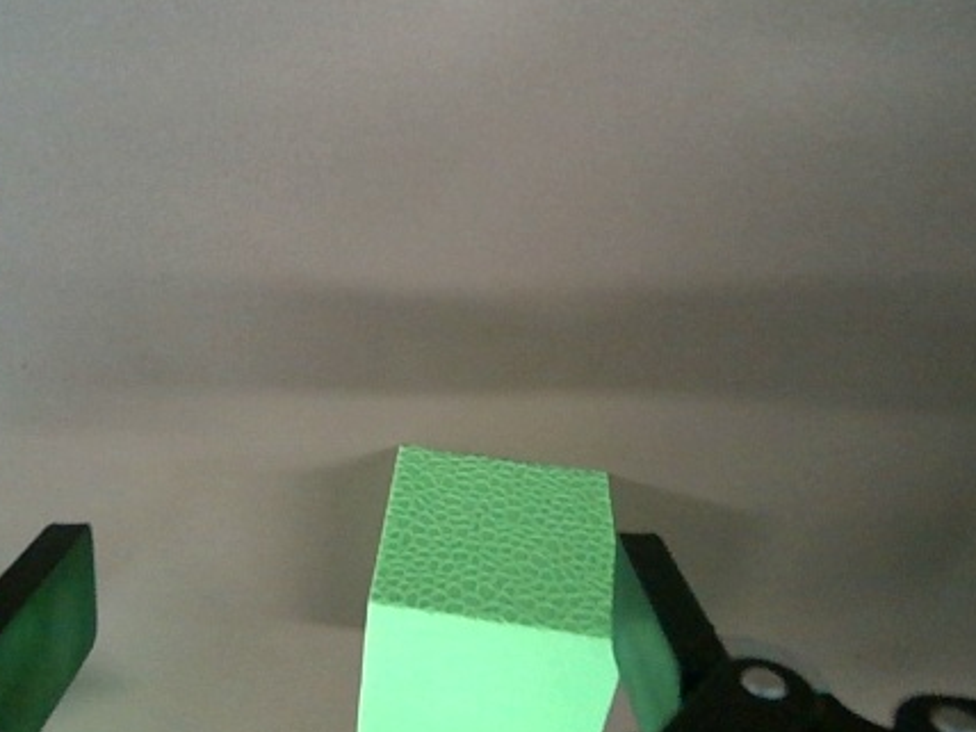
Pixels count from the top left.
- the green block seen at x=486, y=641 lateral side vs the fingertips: right
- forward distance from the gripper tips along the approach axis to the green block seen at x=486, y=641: 3.8 cm
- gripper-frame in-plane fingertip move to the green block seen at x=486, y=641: 2.8 cm to the right / 3.4 cm down
